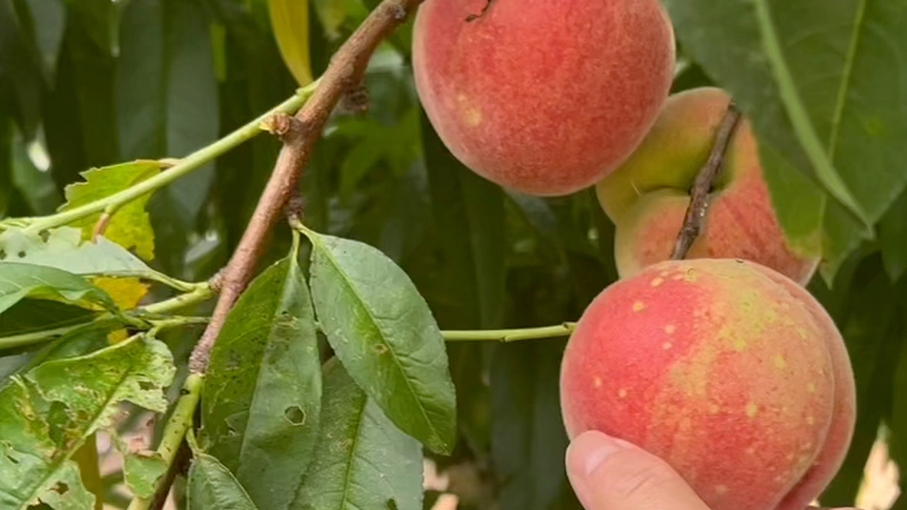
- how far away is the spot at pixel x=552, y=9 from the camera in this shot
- I'd say 45 centimeters.
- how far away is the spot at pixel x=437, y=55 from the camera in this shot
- I'd say 46 centimeters.
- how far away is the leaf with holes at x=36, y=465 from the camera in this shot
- I'd say 40 centimeters.
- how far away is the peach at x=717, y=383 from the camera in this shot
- I'd say 41 centimeters.
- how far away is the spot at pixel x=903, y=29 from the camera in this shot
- I'd say 31 centimeters.
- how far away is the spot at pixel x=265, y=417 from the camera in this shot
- I'd say 43 centimeters.
